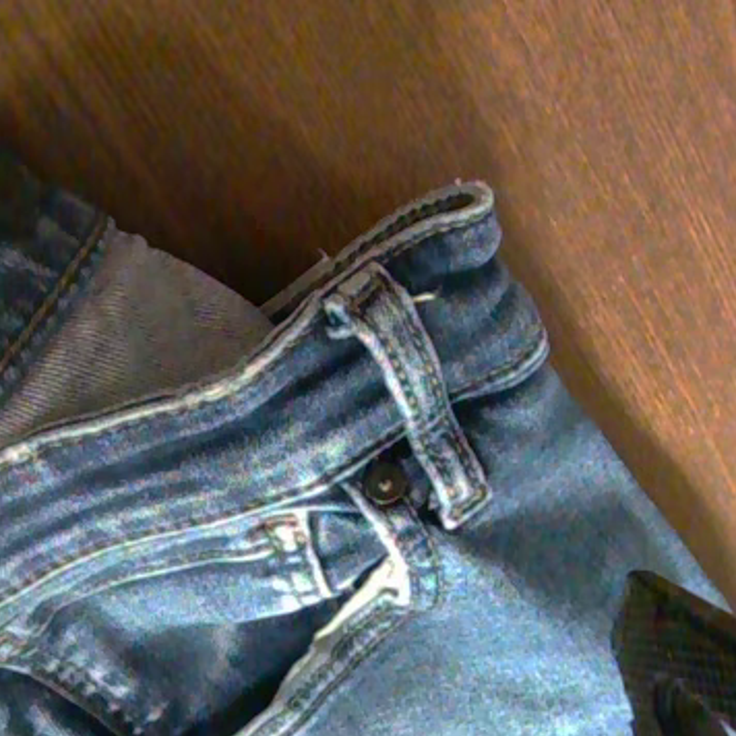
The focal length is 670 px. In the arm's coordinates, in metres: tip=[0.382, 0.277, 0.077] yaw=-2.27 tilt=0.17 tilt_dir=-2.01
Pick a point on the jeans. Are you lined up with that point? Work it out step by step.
Jeans: at (286, 519)
Where the gripper would land: (257, 457)
Gap right in the picture ≈ 0.006 m
Gap up in the picture ≈ -0.016 m
Picture right, in the arm's axes = (cos(yaw), sin(yaw)) = (cos(-2.27), sin(-2.27)) = (-0.644, -0.765)
Picture up, in the arm's axes = (-sin(yaw), cos(yaw)) = (0.765, -0.644)
Move = gap right × picture right + gap up × picture up = 0.006 × (-0.644, -0.765) + (-0.016) × (0.765, -0.644) = (-0.016, 0.006) m
New position = tip + move = (0.382, 0.277) + (-0.016, 0.006) = (0.366, 0.283) m
Distance to move = √((-0.016)² + 0.006²) = 0.017 m
Lined up (within 0.02 m)? 0.017 < 0.02, so yes
